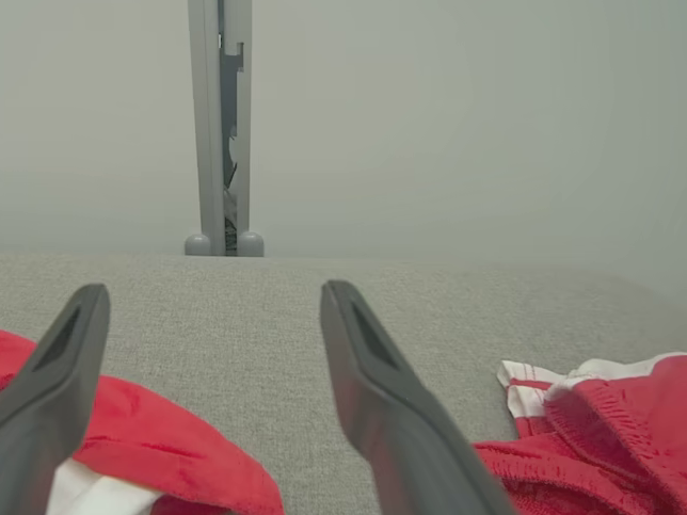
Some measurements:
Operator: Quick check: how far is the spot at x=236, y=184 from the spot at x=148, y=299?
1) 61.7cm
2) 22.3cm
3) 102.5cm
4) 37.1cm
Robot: 4)
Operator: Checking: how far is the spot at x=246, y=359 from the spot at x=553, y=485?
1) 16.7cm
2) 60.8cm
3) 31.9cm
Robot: 1)
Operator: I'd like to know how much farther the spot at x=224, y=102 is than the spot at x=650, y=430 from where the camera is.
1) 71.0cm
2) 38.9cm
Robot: 2)
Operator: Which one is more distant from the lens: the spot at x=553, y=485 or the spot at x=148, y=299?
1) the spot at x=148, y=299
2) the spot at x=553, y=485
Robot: 1)
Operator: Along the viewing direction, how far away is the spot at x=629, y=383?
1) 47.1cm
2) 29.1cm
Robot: 2)
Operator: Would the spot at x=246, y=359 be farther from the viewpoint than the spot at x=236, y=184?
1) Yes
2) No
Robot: 2)
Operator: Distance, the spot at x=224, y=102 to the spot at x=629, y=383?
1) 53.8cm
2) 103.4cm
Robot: 1)
